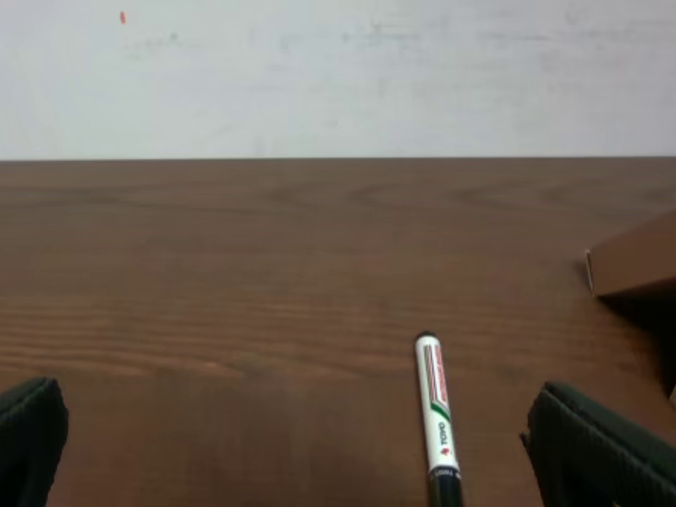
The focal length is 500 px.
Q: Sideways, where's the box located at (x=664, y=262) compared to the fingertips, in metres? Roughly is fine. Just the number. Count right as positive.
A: +0.23
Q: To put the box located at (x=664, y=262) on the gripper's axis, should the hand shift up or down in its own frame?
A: down
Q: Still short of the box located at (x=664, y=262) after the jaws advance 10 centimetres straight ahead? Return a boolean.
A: true
